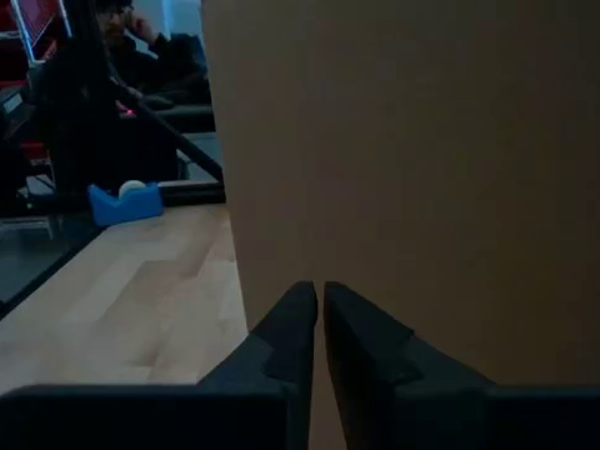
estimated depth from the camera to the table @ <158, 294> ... 48.3 centimeters
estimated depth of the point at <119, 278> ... 53.2 centimeters
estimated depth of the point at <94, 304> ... 46.8 centimeters
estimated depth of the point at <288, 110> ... 15.4 centimeters
